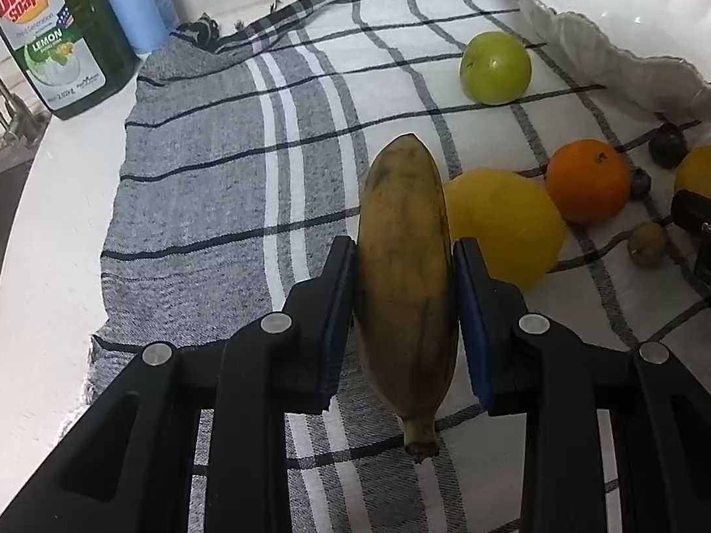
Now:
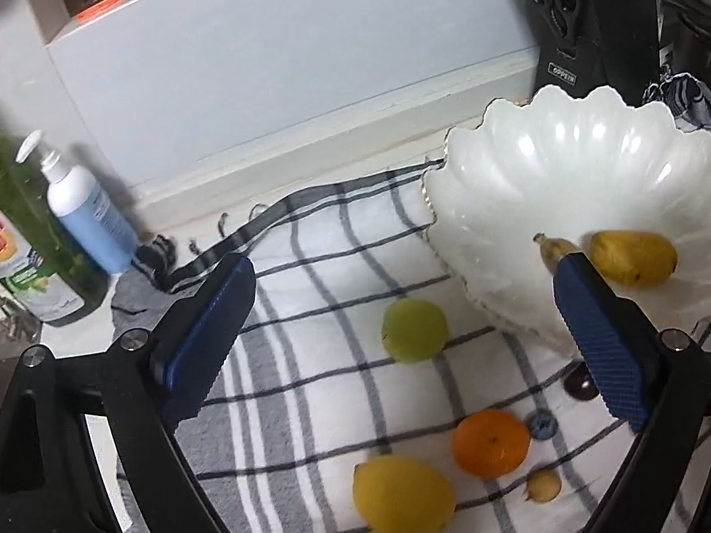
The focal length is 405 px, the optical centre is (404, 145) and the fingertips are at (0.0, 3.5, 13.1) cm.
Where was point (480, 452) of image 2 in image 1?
[585, 172]
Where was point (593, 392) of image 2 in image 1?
[681, 154]
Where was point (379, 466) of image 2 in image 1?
[474, 171]
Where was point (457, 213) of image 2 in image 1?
out of view
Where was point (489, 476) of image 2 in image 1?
[589, 220]
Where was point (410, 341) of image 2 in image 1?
[494, 74]
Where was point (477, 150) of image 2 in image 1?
out of view
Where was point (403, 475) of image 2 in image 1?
[508, 181]
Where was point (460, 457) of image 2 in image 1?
[556, 190]
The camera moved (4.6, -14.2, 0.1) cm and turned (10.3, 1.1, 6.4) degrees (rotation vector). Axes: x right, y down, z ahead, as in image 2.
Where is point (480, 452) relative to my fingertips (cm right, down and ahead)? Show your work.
In image 1: (585, 172)
Lens distortion: too large to triangulate
Depth: about 18.3 cm
Right of the camera: about 4.5 cm
Down from the camera: about 17.9 cm
From the fingertips = (right, down, depth) - fingertips = (4.5, 17.9, 18.3) - (0.0, 3.5, 13.1) = (4.5, 14.4, 5.2) cm
Would closing now pinch that exact spot? no
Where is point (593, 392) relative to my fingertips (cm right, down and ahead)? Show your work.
In image 1: (681, 154)
Lens distortion: too large to triangulate
Depth: about 21.5 cm
Right of the camera: about 12.9 cm
Down from the camera: about 16.7 cm
From the fingertips = (right, down, depth) - fingertips = (12.9, 16.7, 21.5) - (0.0, 3.5, 13.1) = (12.9, 13.2, 8.4) cm
Would closing now pinch that exact spot? no
